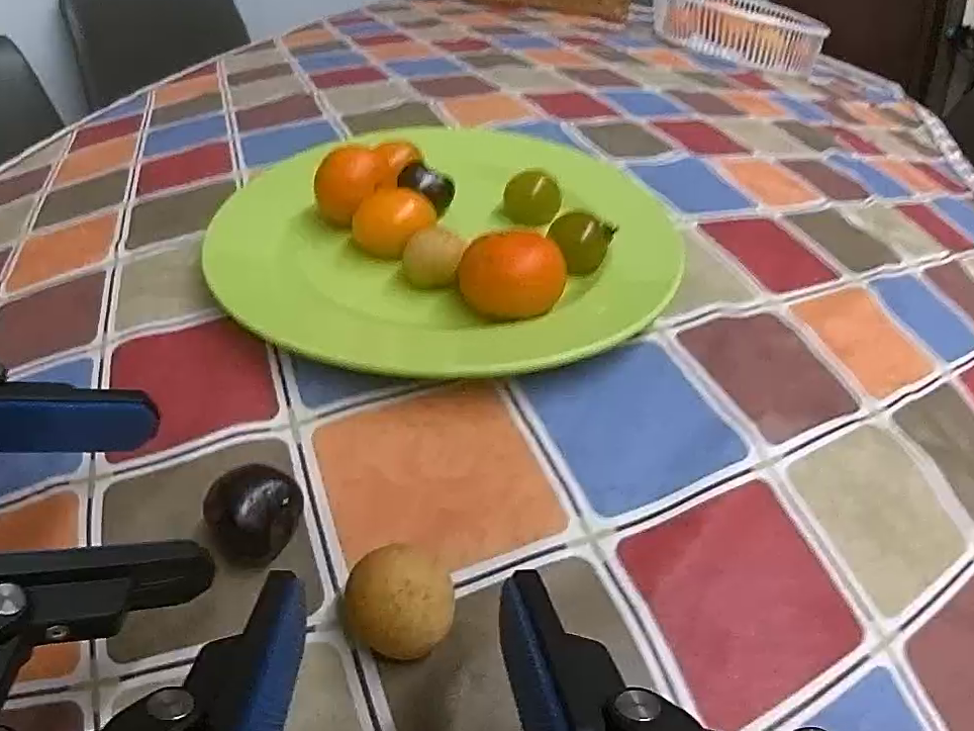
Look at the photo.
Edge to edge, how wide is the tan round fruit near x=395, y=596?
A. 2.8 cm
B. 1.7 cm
A. 2.8 cm
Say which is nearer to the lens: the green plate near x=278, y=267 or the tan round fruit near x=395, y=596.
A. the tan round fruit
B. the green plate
A. the tan round fruit
